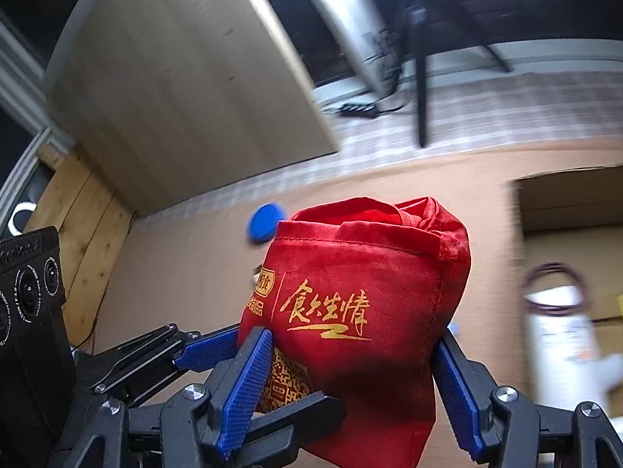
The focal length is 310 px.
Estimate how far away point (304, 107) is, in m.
0.342
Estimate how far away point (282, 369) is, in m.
0.120
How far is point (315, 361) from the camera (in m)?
0.107
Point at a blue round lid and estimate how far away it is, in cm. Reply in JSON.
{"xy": [263, 223], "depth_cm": 36.1}
